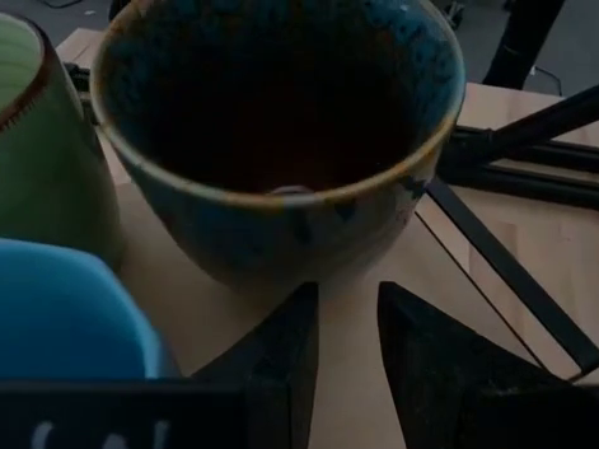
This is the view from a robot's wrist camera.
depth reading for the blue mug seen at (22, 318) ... 11 centimetres
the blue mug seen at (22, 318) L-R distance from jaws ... 9 centimetres left
